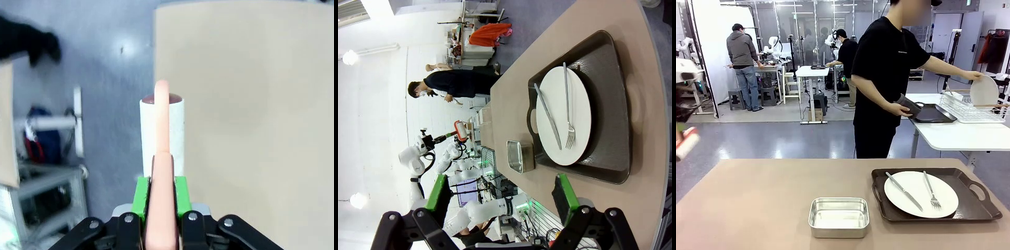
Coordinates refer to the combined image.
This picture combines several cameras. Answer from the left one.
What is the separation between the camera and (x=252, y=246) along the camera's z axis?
85 millimetres

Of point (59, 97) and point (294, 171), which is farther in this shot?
point (59, 97)

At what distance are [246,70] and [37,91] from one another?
179.7 centimetres

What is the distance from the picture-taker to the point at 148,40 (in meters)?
1.410

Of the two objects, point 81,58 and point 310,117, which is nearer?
point 310,117

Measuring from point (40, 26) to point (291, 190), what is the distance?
212.8 centimetres

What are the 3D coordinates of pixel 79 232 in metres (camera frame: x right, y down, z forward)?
(-0.042, 0.052, 0.095)

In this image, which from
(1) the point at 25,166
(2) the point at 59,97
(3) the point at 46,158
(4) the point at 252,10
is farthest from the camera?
(2) the point at 59,97

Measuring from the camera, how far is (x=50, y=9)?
161.4 cm

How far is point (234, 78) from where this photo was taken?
0.433 metres

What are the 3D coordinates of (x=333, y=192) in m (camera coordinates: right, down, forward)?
(0.363, 0.144, 0.376)

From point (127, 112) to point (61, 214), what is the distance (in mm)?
813

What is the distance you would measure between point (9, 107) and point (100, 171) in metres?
0.840

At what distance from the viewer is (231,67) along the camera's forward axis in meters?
0.433

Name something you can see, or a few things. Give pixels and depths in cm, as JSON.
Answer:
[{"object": "lint roller", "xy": [162, 124], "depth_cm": 17.5}]

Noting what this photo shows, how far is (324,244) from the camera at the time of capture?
0.376m

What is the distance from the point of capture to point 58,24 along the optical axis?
5.241ft

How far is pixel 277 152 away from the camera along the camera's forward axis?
41.3 centimetres
